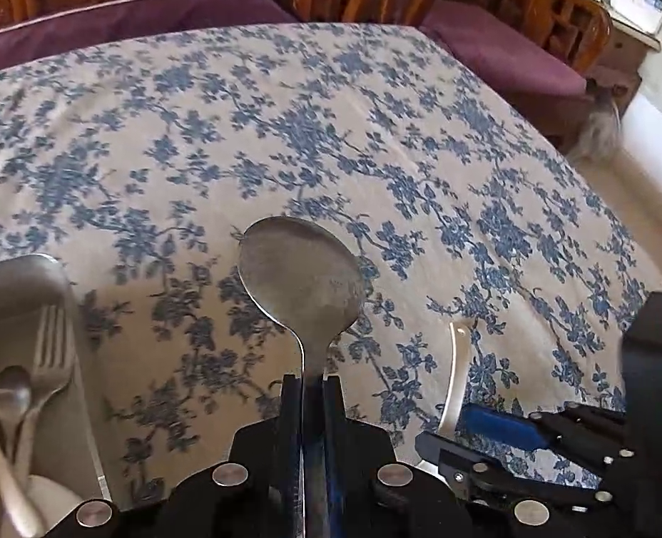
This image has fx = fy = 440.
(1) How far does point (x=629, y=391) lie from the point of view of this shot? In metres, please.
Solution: About 0.116 m
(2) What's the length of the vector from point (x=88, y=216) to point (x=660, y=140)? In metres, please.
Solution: About 1.912 m
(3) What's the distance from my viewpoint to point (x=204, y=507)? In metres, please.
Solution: About 0.068 m
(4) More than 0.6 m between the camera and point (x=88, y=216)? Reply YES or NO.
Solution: NO
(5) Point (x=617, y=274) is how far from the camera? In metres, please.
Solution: About 0.381 m
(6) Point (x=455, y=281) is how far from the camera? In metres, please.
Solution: About 0.332 m
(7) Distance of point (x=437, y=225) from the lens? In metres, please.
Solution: About 0.367 m
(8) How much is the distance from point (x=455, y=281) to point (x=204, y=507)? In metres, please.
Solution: About 0.292 m
